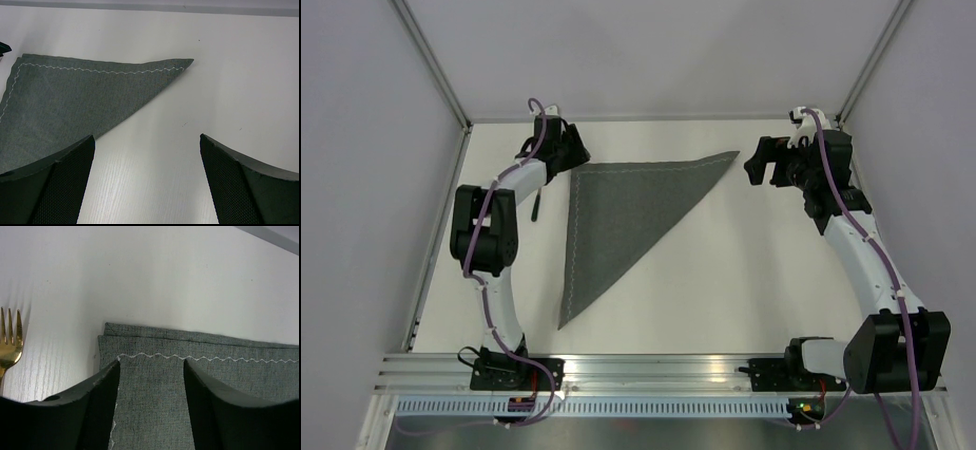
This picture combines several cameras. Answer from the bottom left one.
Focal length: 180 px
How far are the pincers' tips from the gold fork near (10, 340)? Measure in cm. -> ~13.1 cm
